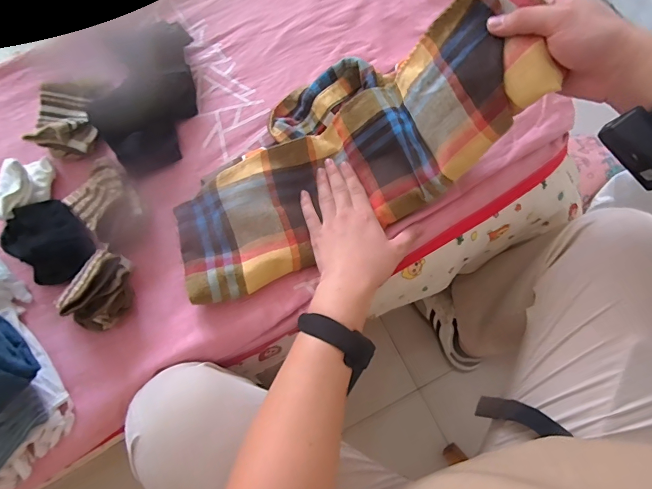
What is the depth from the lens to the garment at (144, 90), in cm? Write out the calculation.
Edges: (142, 28), (142, 176)
Physical size across the line of sight ~ 20.5 cm
Size in the image = 176 - 28 = 148 px
Focal length ~ 380 px
Distance = focal length * physical size / size in the image = 380 * 20.5 / 148 = 52.6 cm
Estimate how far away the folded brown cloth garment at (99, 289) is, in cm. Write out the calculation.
Edges: (129, 260), (79, 325)
Physical size across the line of sight ~ 9.6 cm
Size in the image = sqrt((129 - 79)**2 + (325 - 260)**2) = 82 px
Distance = focal length * physical size / size in the image = 380 * 9.6 / 82 = 44.5 cm
